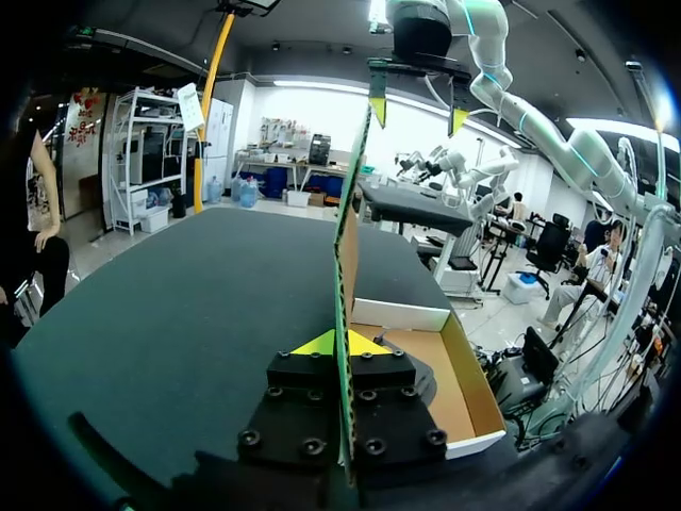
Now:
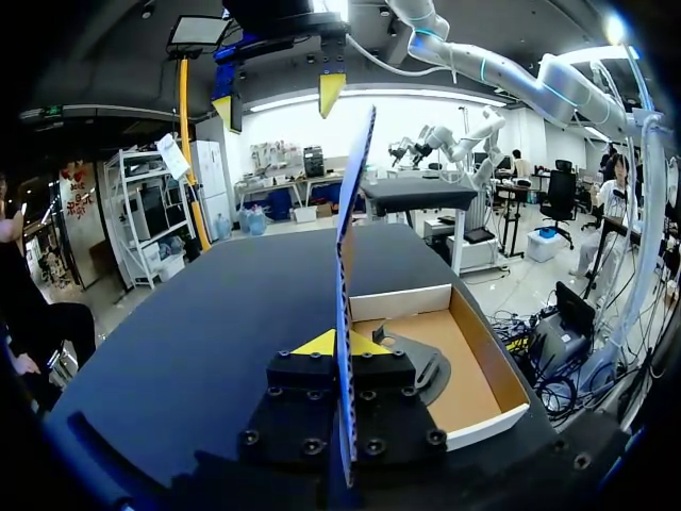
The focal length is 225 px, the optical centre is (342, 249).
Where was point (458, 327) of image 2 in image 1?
[446, 351]
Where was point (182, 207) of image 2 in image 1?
[180, 160]
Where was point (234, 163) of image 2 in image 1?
[242, 130]
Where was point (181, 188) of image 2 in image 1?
[184, 141]
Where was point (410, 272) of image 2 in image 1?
[405, 286]
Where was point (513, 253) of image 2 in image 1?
[490, 289]
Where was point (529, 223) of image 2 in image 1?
[512, 264]
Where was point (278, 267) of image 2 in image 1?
[274, 249]
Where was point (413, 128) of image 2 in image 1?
[425, 144]
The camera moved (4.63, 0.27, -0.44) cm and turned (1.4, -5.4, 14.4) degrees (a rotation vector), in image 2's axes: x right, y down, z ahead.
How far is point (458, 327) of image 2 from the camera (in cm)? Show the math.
In image 1: (446, 351)
Lens distortion: too large to triangulate
Depth by eye ≈ 23.9 cm
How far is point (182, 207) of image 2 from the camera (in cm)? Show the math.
In image 1: (180, 160)
Lens distortion: too large to triangulate
Depth by eye ≈ 296.4 cm
